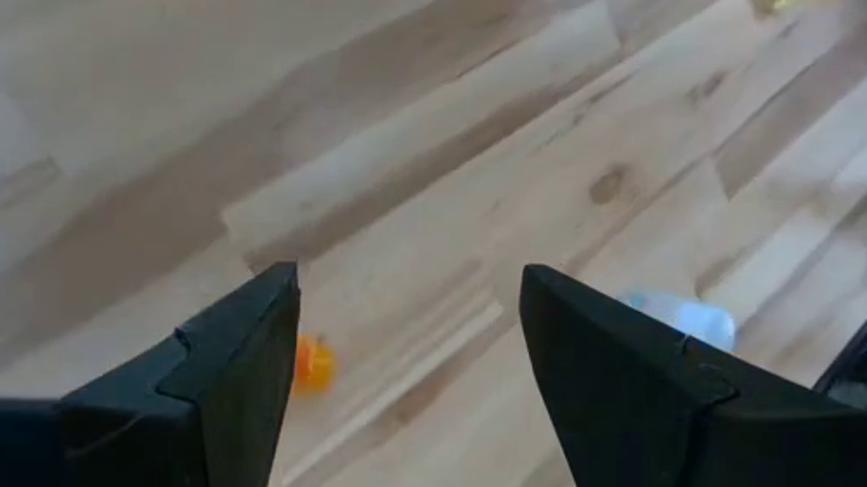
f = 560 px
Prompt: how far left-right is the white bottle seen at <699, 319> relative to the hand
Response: Maybe 17.6 cm right.

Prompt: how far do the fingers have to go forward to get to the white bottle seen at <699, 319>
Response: Estimated 17.7 cm.

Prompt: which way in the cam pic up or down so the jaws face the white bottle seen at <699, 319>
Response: Down, in the image.

